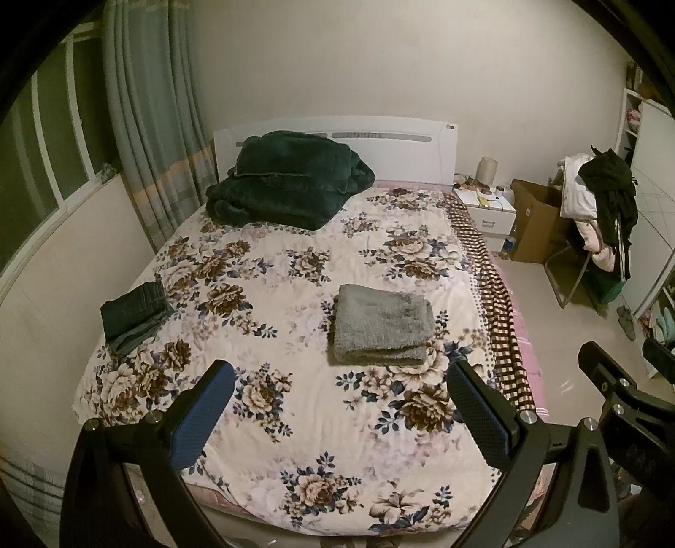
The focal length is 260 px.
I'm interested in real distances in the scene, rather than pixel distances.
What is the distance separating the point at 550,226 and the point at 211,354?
7.577 ft

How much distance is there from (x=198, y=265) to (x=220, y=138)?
4.051 ft

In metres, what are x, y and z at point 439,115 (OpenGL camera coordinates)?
(0.707, 1.214, -1.435)

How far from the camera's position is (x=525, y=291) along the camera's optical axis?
1.575m

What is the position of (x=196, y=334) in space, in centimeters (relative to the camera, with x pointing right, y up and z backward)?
(-52.2, -17.7, -82.2)

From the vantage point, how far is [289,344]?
804 mm

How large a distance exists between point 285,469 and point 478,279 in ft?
3.222

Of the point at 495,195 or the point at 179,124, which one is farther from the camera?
the point at 495,195

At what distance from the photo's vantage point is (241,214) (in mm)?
1282

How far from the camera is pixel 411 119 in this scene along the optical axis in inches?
57.65

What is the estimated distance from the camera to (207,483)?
47.7cm

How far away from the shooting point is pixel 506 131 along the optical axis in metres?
1.402

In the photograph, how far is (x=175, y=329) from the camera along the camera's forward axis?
32.76 inches

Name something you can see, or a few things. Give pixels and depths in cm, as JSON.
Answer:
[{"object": "grey pants", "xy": [382, 325], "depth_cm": 74.4}, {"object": "bed", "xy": [295, 443], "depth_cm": 58.3}, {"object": "dark folded garment", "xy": [133, 310], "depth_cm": 75.5}, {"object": "green blanket", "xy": [291, 184], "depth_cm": 130.0}]

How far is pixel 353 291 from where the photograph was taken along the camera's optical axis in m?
0.850

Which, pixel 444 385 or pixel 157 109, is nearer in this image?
pixel 444 385

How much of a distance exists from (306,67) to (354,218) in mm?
1168
